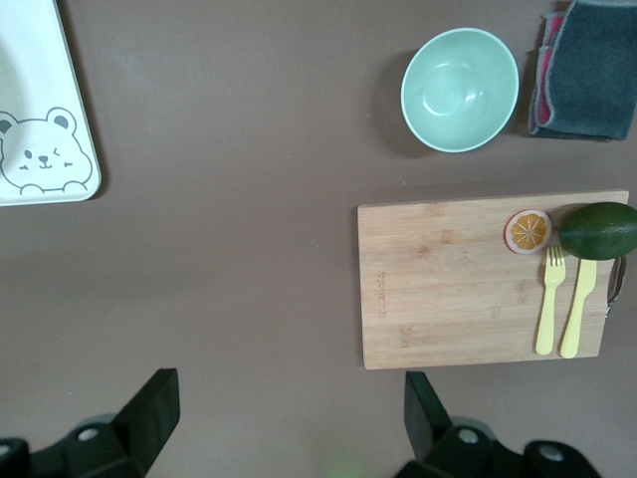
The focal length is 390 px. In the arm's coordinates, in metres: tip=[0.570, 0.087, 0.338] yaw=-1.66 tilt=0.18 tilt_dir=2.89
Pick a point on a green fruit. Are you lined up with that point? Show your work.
Green fruit: at (598, 231)
Going straight down, the gripper lands at: (317, 209)
Error right in the picture ~ 0.312 m
Error up in the picture ~ -0.011 m
Picture right, in the arm's axes = (cos(yaw), sin(yaw)) = (cos(-1.66), sin(-1.66)) = (-0.089, -0.996)
Picture up, in the arm's axes = (-sin(yaw), cos(yaw)) = (0.996, -0.089)
Move = error right * picture right + error up * picture up = 0.312 * (-0.089, -0.996) + (-0.011) * (0.996, -0.089) = (-0.039, -0.310) m
New position = tip + move = (0.570, 0.087) + (-0.039, -0.310) = (0.531, -0.223) m
Length of the move = sqrt((-0.039)**2 + (-0.310)**2) = 0.312 m
Lined up (within 0.02 m)? 0.312 >= 0.02, so no
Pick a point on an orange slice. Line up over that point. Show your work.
Orange slice: at (528, 229)
Going straight down, the gripper lands at: (317, 209)
Error right in the picture ~ 0.262 m
Error up in the picture ~ -0.023 m
Picture right, in the arm's axes = (cos(yaw), sin(yaw)) = (cos(-1.66), sin(-1.66)) = (-0.089, -0.996)
Picture up, in the arm's axes = (-sin(yaw), cos(yaw)) = (0.996, -0.089)
Move = error right * picture right + error up * picture up = 0.262 * (-0.089, -0.996) + (-0.023) * (0.996, -0.089) = (-0.046, -0.259) m
New position = tip + move = (0.570, 0.087) + (-0.046, -0.259) = (0.524, -0.172) m
Length of the move = sqrt((-0.046)**2 + (-0.259)**2) = 0.263 m
Lined up before the move (within 0.02 m)? 0.263 >= 0.02, so no
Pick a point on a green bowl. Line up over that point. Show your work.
Green bowl: at (461, 82)
Going straight down, the gripper lands at: (317, 209)
Error right in the picture ~ 0.163 m
Error up in the picture ~ 0.148 m
Picture right, in the arm's axes = (cos(yaw), sin(yaw)) = (cos(-1.66), sin(-1.66)) = (-0.089, -0.996)
Picture up, in the arm's axes = (-sin(yaw), cos(yaw)) = (0.996, -0.089)
Move = error right * picture right + error up * picture up = 0.163 * (-0.089, -0.996) + 0.148 * (0.996, -0.089) = (0.133, -0.176) m
New position = tip + move = (0.570, 0.087) + (0.133, -0.176) = (0.703, -0.089) m
Length of the move = sqrt(0.133**2 + (-0.176)**2) = 0.221 m
Lined up before the move (within 0.02 m)? 0.221 >= 0.02, so no
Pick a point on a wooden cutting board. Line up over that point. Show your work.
Wooden cutting board: at (450, 298)
Going straight down, the gripper lands at: (317, 209)
Error right in the picture ~ 0.175 m
Error up in the picture ~ -0.119 m
Picture right, in the arm's axes = (cos(yaw), sin(yaw)) = (cos(-1.66), sin(-1.66)) = (-0.089, -0.996)
Picture up, in the arm's axes = (-sin(yaw), cos(yaw)) = (0.996, -0.089)
Move = error right * picture right + error up * picture up = 0.175 * (-0.089, -0.996) + (-0.119) * (0.996, -0.089) = (-0.134, -0.164) m
New position = tip + move = (0.570, 0.087) + (-0.134, -0.164) = (0.436, -0.077) m
Length of the move = sqrt((-0.134)**2 + (-0.164)**2) = 0.212 m
Lined up before the move (within 0.02 m)? 0.212 >= 0.02, so no
